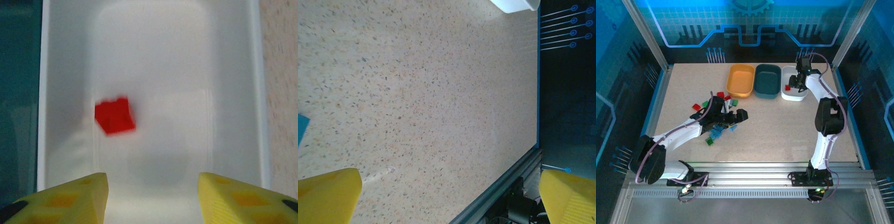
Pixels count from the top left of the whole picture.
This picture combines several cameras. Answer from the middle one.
Q1. How far must you still advance to be level with the blue lego at pixel (301,128) (meters)?
A1. 0.045

Q2. The blue lego at pixel (301,128) is on the left or the right of the end effector?
A2. left

